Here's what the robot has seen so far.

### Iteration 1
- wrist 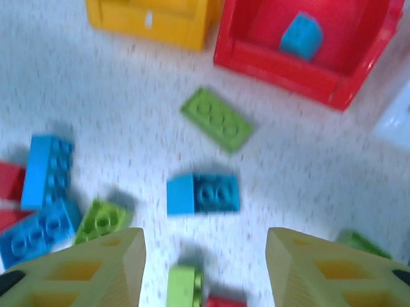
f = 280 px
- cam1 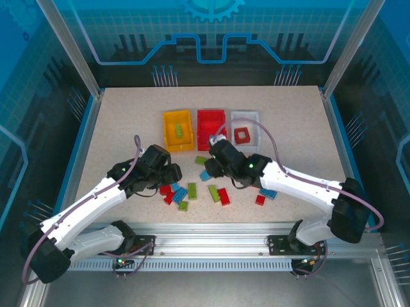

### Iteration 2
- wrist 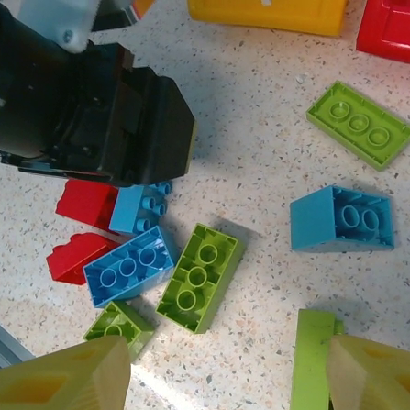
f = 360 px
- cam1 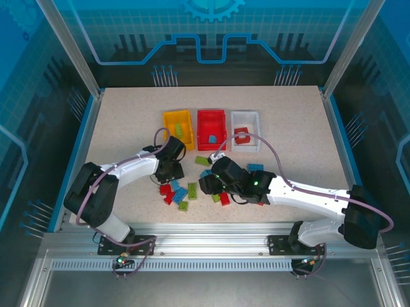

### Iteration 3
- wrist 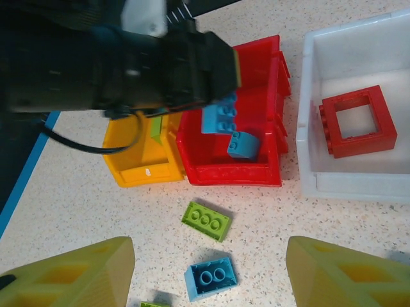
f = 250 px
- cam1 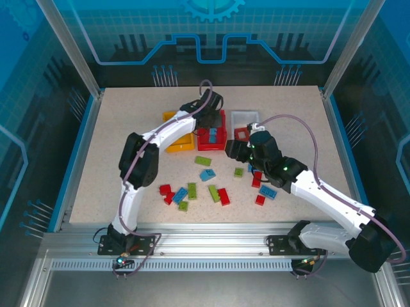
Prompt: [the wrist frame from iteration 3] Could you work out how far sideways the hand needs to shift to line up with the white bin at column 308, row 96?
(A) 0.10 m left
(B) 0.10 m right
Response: (B) 0.10 m right

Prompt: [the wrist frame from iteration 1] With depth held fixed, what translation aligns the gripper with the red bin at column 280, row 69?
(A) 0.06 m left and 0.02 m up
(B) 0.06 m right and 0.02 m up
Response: (B) 0.06 m right and 0.02 m up

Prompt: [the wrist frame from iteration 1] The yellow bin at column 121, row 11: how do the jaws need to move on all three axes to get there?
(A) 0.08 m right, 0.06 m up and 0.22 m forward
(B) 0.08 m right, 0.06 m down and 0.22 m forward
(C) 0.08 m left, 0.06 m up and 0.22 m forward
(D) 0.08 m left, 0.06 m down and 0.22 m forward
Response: (C) 0.08 m left, 0.06 m up and 0.22 m forward

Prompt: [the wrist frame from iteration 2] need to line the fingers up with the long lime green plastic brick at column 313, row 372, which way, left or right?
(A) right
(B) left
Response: (A) right

